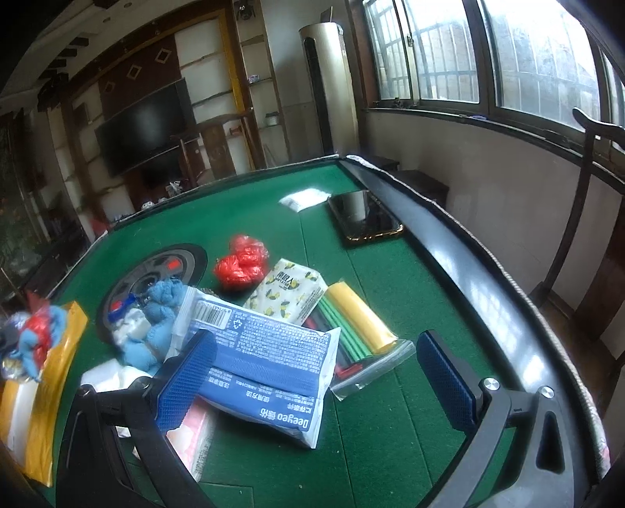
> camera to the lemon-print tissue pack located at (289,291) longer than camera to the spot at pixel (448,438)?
yes
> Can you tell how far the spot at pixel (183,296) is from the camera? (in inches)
~9.1 inches
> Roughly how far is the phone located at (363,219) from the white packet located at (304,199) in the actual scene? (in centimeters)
~14.4 centimeters
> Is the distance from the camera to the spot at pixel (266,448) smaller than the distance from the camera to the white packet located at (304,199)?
yes
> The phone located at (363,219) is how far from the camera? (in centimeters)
~33.3 centimeters
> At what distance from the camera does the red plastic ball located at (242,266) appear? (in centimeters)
~25.2 centimeters
